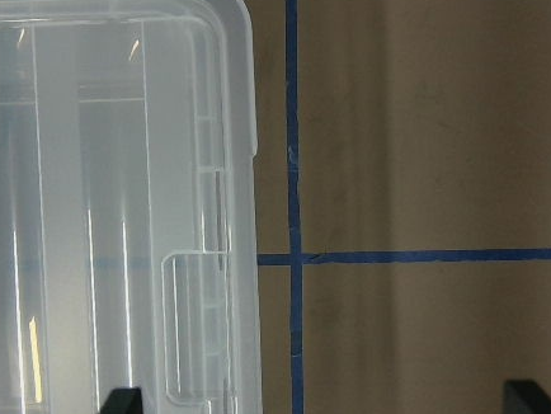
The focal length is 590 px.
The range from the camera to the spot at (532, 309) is 0.519 m.
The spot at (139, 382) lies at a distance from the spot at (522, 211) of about 0.351 m.
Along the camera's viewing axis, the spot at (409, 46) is 0.500 m out.
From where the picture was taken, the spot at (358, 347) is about 0.520 m away.
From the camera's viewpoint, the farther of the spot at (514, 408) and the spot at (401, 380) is the spot at (401, 380).
